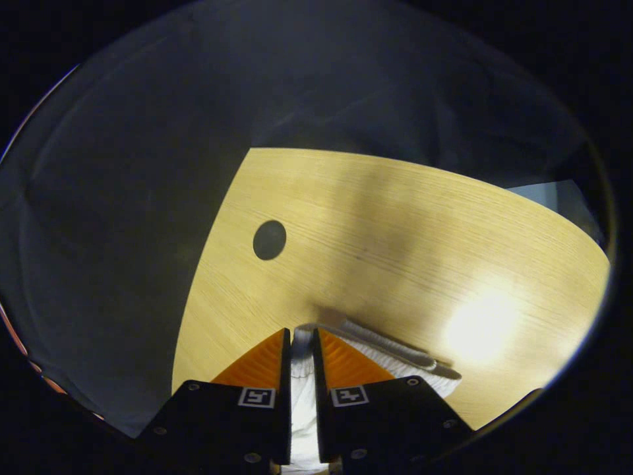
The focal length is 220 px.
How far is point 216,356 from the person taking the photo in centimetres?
25.6

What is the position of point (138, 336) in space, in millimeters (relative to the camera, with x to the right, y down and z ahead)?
(-315, 203, 238)

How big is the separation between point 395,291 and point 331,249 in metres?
0.084

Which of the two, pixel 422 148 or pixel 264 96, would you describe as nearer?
pixel 264 96

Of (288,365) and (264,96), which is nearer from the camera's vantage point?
(288,365)

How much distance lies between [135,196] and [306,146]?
1.112ft

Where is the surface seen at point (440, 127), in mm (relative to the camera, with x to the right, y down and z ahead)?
(370, -360, 457)

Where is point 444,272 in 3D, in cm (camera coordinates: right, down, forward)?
(11.9, 3.5, 16.7)

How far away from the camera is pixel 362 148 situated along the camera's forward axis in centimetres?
45.5

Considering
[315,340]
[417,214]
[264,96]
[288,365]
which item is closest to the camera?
[288,365]

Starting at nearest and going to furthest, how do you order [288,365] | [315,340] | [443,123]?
[288,365], [315,340], [443,123]

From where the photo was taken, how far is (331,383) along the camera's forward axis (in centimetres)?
7.4

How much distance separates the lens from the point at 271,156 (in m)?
0.322

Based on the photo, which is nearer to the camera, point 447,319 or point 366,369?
point 366,369

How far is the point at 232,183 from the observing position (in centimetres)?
35.1

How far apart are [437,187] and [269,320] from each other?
25.7 centimetres

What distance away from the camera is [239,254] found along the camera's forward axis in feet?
0.938

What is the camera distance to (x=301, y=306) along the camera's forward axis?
8.70 inches

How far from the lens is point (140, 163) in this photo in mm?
197

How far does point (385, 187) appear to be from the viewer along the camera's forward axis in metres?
0.217

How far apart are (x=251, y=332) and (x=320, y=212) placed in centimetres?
19.5

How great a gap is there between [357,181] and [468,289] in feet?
0.581

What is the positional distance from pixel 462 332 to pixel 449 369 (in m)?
0.041
